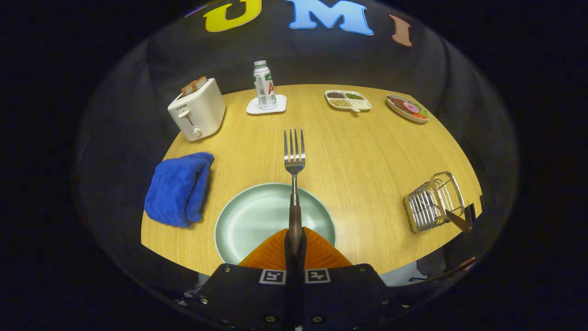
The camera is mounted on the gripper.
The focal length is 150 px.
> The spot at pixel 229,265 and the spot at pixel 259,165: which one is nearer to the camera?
the spot at pixel 229,265
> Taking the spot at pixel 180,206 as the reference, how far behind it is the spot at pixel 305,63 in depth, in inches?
about 11.7 inches
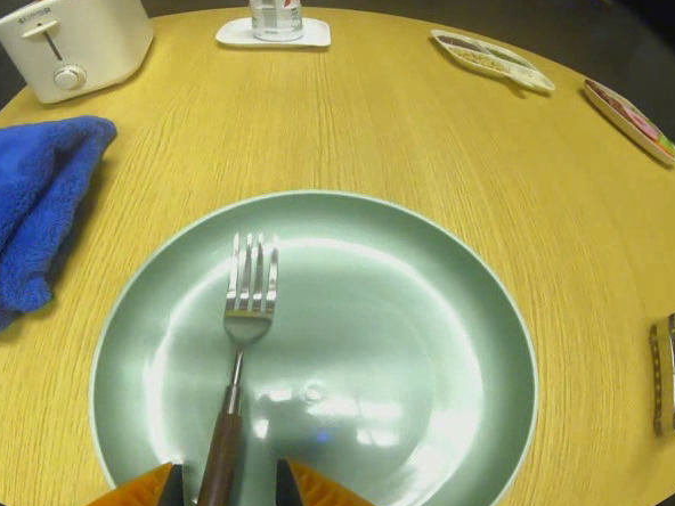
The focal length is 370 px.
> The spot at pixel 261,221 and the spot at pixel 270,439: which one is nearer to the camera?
the spot at pixel 270,439
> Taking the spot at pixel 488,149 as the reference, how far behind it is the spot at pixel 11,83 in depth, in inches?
about 7.6 inches
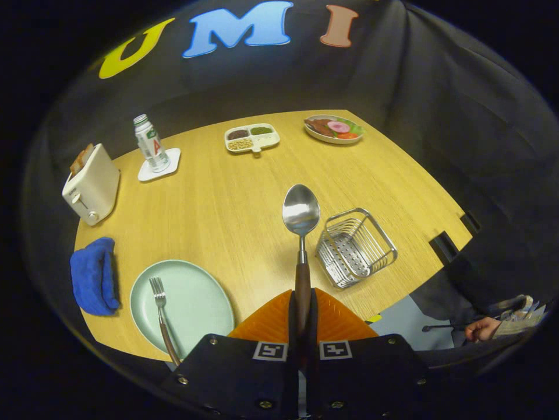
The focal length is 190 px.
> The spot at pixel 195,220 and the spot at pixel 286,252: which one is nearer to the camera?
the spot at pixel 286,252
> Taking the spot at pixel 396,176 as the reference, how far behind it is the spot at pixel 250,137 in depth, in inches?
about 3.9 inches
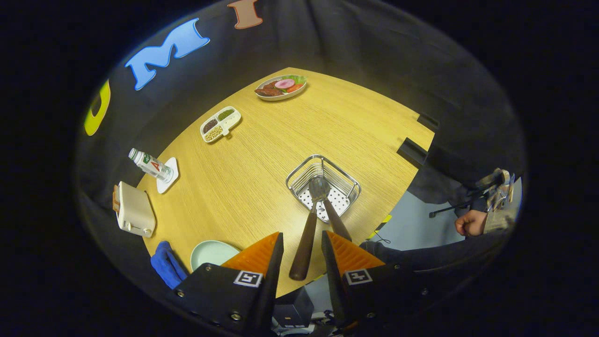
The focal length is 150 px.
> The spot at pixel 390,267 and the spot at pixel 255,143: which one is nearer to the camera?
the spot at pixel 390,267
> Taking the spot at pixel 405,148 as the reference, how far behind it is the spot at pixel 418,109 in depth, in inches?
about 2.6 inches
